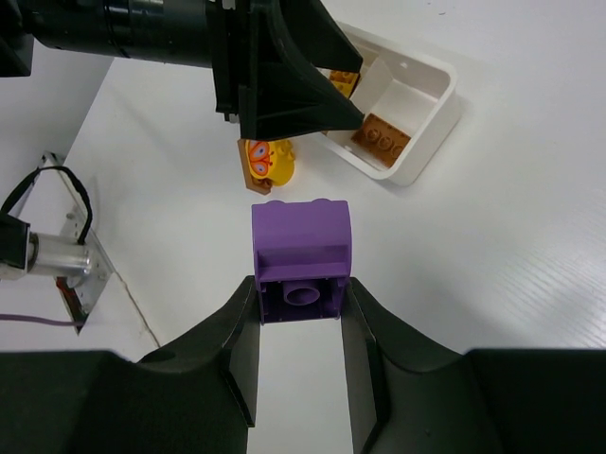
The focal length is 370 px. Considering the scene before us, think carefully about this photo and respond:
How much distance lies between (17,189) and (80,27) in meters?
0.47

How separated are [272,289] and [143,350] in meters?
0.43

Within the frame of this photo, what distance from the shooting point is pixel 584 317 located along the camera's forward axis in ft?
0.81

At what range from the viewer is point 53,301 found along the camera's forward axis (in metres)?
0.65

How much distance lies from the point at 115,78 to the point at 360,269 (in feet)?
2.05

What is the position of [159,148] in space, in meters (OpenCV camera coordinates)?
(-0.229, -0.128, 0.565)

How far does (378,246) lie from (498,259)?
0.10 m

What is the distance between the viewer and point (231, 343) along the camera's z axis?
0.268 ft

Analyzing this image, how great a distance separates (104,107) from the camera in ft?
2.28

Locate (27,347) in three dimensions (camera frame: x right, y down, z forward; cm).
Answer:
(-52.7, 21.7, 68.8)

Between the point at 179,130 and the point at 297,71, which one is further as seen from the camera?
the point at 179,130

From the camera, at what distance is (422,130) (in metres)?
0.27

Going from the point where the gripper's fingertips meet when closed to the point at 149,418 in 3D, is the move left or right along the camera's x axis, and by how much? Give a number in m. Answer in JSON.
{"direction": "left", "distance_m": 0.017}

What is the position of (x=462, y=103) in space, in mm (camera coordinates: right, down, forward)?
(132, -111, 319)

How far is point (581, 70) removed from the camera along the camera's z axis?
27.3 centimetres

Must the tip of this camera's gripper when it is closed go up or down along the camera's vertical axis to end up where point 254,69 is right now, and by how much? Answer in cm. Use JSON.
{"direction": "up", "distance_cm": 11.4}

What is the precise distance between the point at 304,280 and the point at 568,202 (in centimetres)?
23.3

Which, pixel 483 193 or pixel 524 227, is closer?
pixel 524 227

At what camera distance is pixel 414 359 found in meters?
0.07

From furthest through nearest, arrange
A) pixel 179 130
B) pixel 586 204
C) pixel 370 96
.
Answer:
1. pixel 179 130
2. pixel 370 96
3. pixel 586 204

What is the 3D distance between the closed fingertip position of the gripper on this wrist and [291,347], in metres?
0.24

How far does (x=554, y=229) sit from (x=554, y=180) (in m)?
0.04

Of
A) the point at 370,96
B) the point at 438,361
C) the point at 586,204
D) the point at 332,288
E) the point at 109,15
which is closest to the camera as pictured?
the point at 438,361

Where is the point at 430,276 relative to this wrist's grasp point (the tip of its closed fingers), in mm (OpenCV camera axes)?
(103, 16, 160)

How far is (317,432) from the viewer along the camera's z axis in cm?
33.9

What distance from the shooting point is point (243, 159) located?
1.350 feet

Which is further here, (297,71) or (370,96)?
(370,96)
